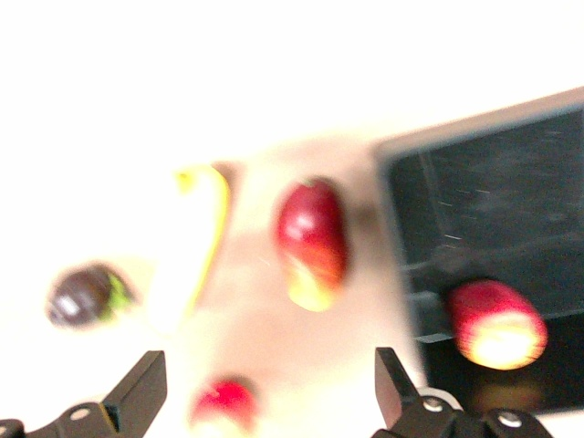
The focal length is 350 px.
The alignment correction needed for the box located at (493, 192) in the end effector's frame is 18.8 centimeters right and 7.6 centimeters up.
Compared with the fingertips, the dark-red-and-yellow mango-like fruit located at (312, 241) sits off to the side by 2.4 centimeters right.
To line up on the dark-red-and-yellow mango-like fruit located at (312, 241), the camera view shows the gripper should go up.
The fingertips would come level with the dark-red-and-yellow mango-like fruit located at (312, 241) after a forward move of 12.3 centimeters.
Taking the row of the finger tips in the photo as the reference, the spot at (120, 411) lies below it.
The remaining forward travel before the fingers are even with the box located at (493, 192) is 15.9 centimeters.
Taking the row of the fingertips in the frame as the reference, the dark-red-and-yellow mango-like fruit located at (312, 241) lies above it.
